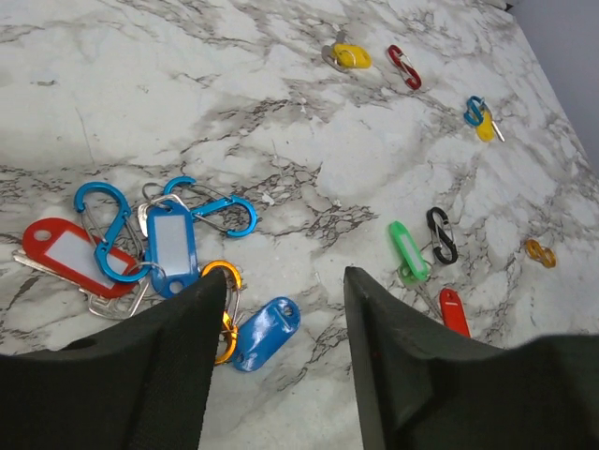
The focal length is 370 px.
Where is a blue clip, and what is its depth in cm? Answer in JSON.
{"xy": [96, 187], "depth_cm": 17.1}
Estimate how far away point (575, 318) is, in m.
0.391
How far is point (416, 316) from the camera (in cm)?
9.2
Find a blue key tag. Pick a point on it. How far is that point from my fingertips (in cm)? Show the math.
Where the fingertips would meet: at (285, 275), depth ≈ 14.9 cm
Blue key tag: at (269, 328), depth ≈ 19.5 cm
Ahead = object depth - fingertip depth = 19.5 - 14.9 = 4.6 cm
Right of the fingertips ≈ -1.1 cm
Down from the fingertips ≈ 3.4 cm
Distance = √(ahead² + right² + down²) = √(4.6² + (-1.1)² + 3.4²) = 5.8 cm
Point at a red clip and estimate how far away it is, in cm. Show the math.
Position in the image: (394, 51)
Edges: (392, 45), (417, 88)
Span in the image = √((417 - 392)² + (88 - 45)²) = 50 px
Actual span ≈ 5.2 cm
Distance = focal length · actual span / span in the image = 370 · 5.2 / 50 = 38.5 cm
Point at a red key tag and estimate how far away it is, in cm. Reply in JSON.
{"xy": [54, 243], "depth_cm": 15.5}
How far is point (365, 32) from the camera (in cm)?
36.0
